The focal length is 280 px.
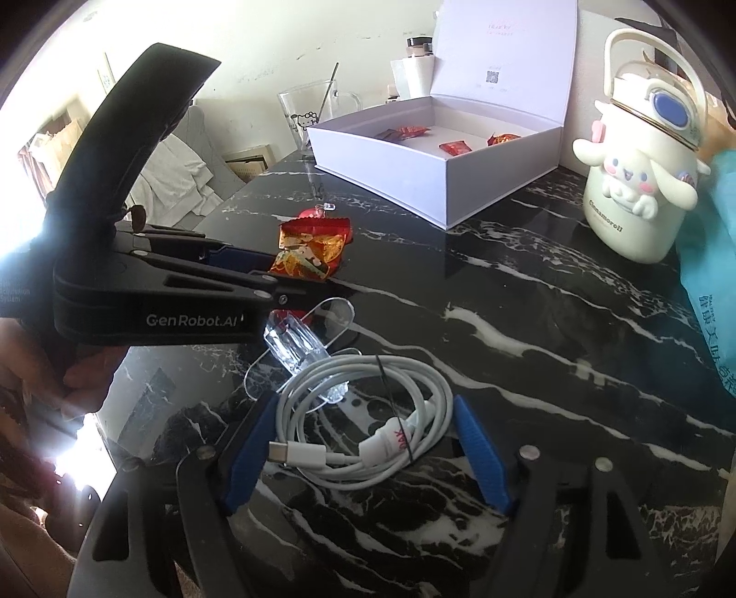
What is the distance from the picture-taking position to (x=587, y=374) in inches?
4.63

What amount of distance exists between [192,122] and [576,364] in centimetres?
113.6

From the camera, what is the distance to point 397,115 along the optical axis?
0.331 meters

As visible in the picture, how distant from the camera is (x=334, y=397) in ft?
0.451

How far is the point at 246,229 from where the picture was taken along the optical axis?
0.855 ft

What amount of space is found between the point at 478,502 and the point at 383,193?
9.76 inches

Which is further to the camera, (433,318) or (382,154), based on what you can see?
(382,154)

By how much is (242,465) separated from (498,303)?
6.05 inches

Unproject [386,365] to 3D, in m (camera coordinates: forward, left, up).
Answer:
(0.121, -0.009, -0.020)

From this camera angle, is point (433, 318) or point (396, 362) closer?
point (396, 362)

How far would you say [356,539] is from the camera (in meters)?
0.095

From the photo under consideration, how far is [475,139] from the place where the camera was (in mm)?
316

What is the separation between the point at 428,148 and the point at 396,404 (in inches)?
12.41

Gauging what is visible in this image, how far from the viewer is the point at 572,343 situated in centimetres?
13.0

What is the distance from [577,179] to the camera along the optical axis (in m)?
0.237

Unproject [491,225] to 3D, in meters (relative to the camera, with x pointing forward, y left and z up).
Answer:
(0.201, -0.099, 0.074)

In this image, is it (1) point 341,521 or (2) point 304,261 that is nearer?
(1) point 341,521
